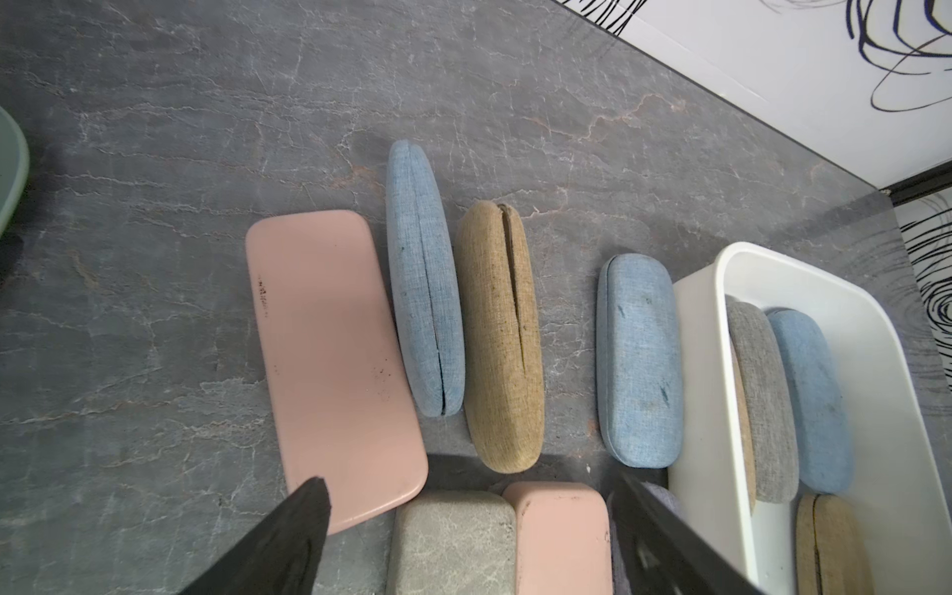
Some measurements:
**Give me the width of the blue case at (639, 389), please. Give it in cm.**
6.4 cm

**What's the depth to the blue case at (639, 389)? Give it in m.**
0.251 m

